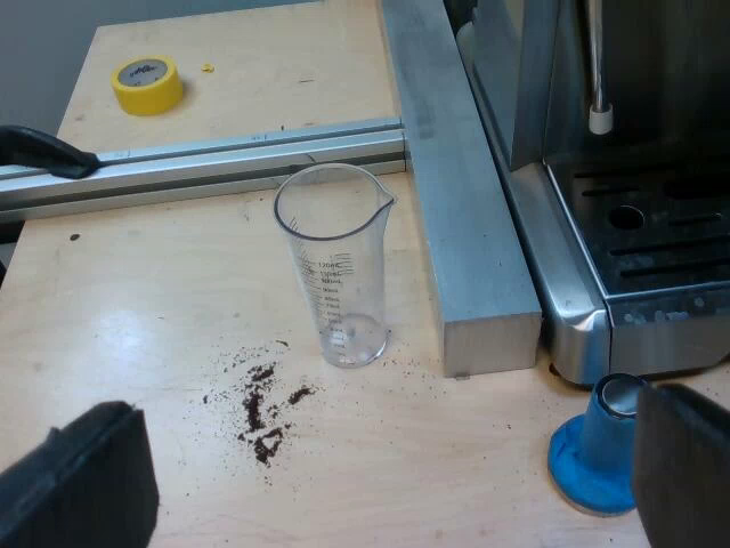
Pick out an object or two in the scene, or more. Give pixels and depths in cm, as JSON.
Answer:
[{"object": "tabletop", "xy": [171, 308], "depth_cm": 43.2}, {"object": "yellow tape roll", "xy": [147, 85], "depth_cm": 56.6}, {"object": "thinner rail", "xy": [228, 160], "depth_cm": 48.0}, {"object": "blue tamper", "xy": [587, 457], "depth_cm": 31.6}, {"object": "espresso machine", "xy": [639, 228], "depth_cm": 36.9}, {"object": "thick metal bar", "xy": [468, 228], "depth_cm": 38.9}]

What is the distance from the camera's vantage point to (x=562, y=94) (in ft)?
1.254

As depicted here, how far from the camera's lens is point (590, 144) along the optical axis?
406 mm

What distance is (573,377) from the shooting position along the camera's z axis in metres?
0.357

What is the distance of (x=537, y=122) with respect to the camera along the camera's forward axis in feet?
1.298

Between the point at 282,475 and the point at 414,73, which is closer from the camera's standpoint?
the point at 282,475

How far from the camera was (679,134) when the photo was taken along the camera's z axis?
0.411 m

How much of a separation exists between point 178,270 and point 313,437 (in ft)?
0.523

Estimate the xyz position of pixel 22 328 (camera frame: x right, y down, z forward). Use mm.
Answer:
(-217, 23, 431)

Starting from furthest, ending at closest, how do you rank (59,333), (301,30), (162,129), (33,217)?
(301,30) > (162,129) > (33,217) > (59,333)

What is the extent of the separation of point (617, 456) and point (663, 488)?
0.682 ft

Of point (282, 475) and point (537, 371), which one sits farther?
point (537, 371)

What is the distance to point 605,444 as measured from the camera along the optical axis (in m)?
0.302

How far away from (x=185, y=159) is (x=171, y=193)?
0.027m

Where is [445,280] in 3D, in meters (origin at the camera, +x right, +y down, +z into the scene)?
(0.038, -0.006, 0.366)

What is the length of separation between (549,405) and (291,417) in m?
0.138

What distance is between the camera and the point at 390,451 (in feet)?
1.171

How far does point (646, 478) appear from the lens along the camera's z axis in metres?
0.117
